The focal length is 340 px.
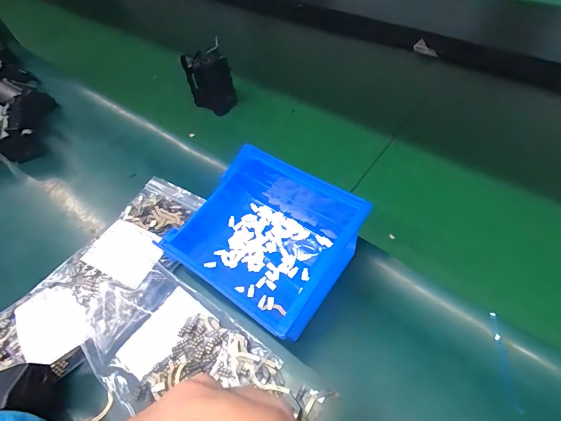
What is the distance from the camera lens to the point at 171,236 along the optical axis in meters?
0.281

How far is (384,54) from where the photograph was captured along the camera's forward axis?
0.488 meters

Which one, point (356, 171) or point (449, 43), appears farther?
point (449, 43)

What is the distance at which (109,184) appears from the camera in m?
0.393

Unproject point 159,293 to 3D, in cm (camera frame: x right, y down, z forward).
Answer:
(-10.3, 7.1, 28.7)

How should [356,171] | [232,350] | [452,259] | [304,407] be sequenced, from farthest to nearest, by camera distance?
[356,171], [452,259], [232,350], [304,407]

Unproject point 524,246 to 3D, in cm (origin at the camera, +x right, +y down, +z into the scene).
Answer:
(20.9, 3.1, 28.7)

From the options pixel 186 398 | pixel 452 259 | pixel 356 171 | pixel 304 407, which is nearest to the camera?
pixel 186 398

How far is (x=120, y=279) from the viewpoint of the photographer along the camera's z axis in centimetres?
29.0

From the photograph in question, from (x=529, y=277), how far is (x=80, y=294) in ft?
1.226

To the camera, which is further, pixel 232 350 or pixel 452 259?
pixel 452 259

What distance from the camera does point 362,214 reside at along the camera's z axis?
23.3cm

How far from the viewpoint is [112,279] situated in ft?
0.953

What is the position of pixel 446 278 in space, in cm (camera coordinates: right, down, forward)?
(13.3, 5.5, 26.9)

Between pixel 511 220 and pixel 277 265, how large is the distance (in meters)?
0.213

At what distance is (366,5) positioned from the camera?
72.8cm

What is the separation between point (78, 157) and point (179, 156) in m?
0.156

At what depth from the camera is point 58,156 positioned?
0.426 metres

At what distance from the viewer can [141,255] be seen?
0.300 metres

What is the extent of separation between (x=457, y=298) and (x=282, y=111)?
0.967ft

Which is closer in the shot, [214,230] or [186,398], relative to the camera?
[186,398]

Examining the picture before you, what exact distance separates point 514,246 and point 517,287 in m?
0.038

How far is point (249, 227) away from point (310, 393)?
0.145 m
